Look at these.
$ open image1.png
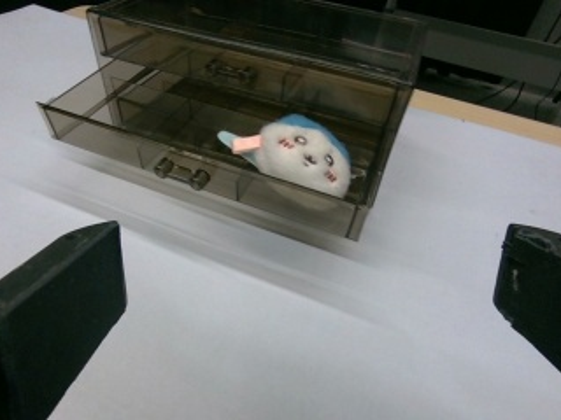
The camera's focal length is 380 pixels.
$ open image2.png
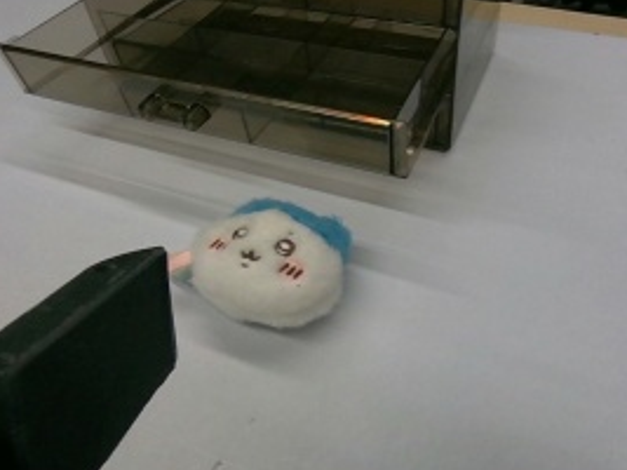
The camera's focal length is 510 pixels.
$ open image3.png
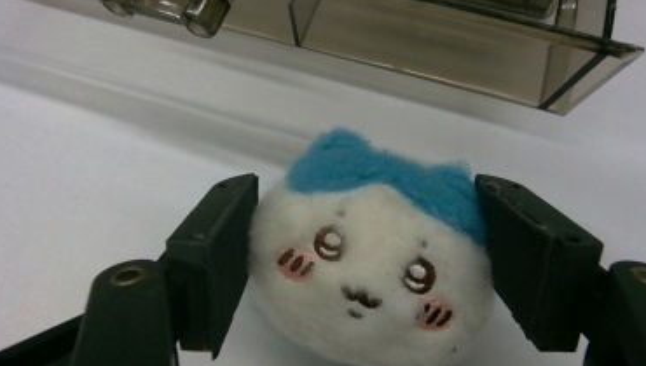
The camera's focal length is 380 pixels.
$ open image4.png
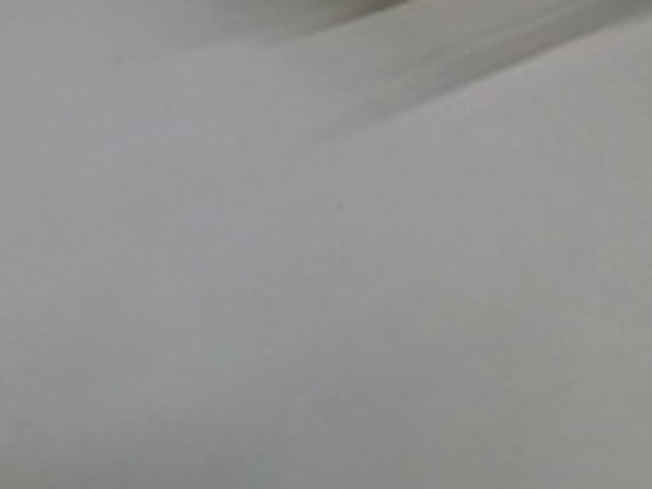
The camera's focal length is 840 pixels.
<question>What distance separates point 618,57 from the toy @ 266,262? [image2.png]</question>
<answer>about 12.1 inches</answer>
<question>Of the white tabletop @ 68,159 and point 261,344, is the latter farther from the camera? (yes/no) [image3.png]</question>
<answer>no</answer>
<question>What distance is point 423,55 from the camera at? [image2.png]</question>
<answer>about 9.9 inches</answer>
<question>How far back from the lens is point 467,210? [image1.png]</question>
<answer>about 12.1 inches</answer>
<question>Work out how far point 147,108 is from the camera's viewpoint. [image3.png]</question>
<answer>about 5.8 inches</answer>
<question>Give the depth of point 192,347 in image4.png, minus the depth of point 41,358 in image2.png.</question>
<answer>4.7 inches</answer>
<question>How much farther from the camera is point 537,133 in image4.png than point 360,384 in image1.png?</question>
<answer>1.7 inches</answer>
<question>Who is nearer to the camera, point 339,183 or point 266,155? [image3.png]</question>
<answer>point 339,183</answer>
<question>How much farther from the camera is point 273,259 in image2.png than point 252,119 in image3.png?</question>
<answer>2.0 inches</answer>
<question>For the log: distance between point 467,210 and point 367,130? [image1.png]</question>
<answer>about 4.7 inches</answer>
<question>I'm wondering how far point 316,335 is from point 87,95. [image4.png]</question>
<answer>about 3.7 inches</answer>
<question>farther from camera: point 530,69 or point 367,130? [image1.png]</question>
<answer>point 530,69</answer>
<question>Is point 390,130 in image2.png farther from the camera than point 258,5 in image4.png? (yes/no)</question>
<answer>no</answer>
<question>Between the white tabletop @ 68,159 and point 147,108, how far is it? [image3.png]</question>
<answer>about 1.3 inches</answer>
